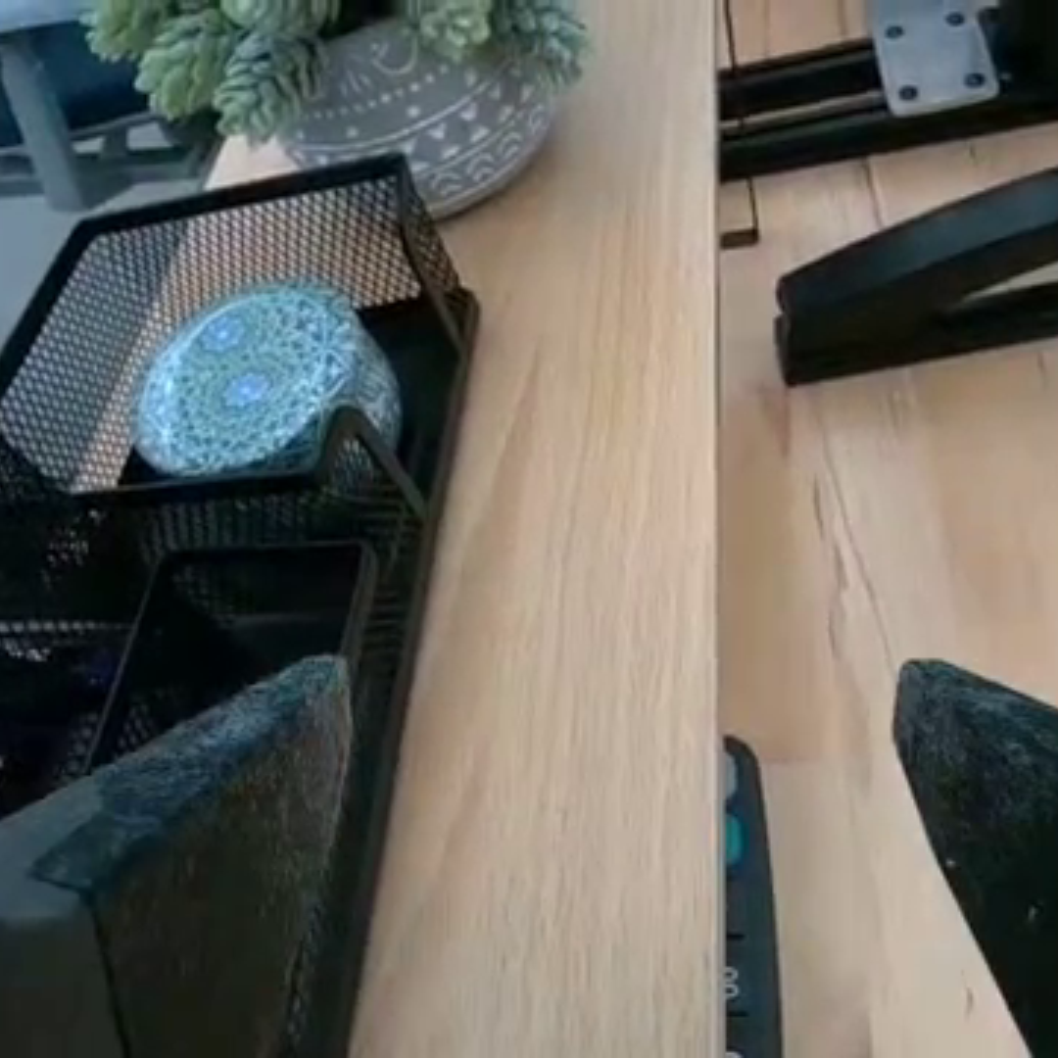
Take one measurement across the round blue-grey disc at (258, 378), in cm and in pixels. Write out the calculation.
Actual span ~ 6.2 cm
Endpoints: (140, 390), (388, 366)
Span in pixels = sqrt((388 - 140)**2 + (390 - 366)**2) = 249 px
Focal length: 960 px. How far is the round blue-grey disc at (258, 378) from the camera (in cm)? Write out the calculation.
Depth = focal length * actual span / span in pixels = 960 * 6.2 / 249 = 23.9 cm
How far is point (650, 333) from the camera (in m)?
0.256
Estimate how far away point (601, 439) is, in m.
0.240
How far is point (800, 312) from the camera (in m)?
0.397
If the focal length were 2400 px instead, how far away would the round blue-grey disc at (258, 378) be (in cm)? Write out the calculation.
Depth = focal length * actual span / span in pixels = 2400 * 6.2 / 249 = 59.8 cm
